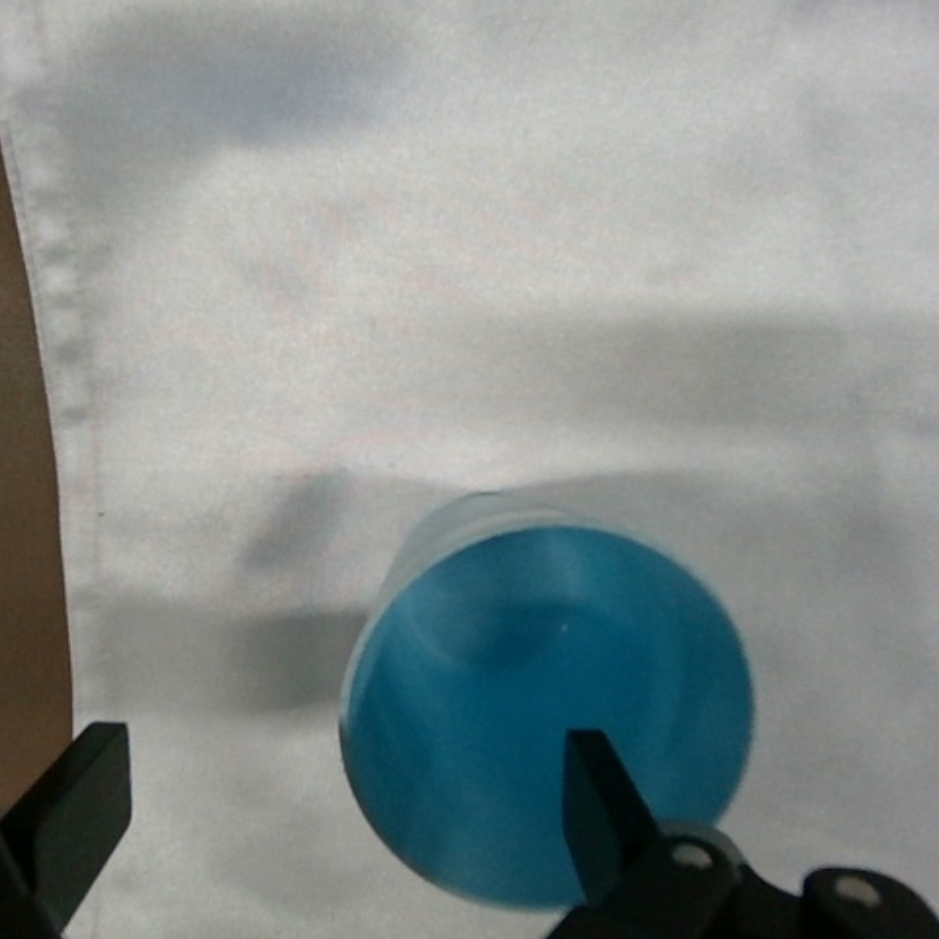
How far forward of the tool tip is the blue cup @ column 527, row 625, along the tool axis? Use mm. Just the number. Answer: 49
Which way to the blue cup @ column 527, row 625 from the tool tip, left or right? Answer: right
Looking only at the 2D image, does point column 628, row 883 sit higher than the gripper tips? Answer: no
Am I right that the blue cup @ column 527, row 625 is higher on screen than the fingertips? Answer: yes
